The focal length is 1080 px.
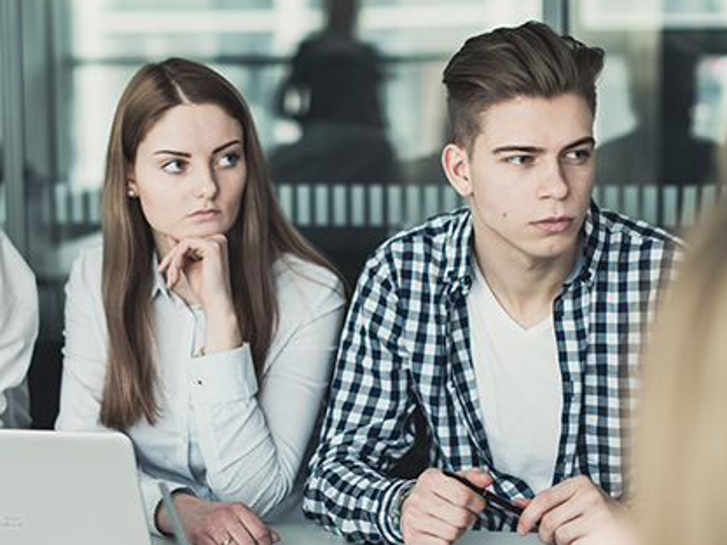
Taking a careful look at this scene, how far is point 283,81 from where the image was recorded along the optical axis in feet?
14.0

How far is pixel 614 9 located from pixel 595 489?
9.22 ft

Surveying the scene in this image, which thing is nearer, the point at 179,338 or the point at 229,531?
the point at 229,531

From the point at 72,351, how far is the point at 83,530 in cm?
91

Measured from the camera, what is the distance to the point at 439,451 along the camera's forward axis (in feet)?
6.67

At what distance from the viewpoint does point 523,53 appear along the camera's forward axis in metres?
1.99

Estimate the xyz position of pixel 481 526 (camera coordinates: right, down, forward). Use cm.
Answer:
(22, 47, 199)

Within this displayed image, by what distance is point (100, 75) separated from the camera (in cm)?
432

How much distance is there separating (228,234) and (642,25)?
7.47ft

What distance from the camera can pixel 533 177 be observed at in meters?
1.93

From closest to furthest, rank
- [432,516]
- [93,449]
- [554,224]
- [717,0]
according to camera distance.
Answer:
[93,449], [432,516], [554,224], [717,0]

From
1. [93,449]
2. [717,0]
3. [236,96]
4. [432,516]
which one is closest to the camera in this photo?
[93,449]

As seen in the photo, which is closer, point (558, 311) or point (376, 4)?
point (558, 311)

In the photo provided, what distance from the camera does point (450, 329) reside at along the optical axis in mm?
2029

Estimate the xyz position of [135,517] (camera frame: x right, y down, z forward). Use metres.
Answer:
(-0.28, 0.30, 1.30)

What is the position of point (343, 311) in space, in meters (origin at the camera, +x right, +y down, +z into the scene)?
(-0.04, 0.08, 2.20)

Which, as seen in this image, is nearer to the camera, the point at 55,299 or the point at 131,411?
the point at 131,411

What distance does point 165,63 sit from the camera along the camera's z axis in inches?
89.4

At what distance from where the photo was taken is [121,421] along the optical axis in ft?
6.88

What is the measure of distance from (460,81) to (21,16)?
2677mm

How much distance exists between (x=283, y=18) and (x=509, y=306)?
2.57 metres

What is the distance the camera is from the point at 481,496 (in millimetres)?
1547

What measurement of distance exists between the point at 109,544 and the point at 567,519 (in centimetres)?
62
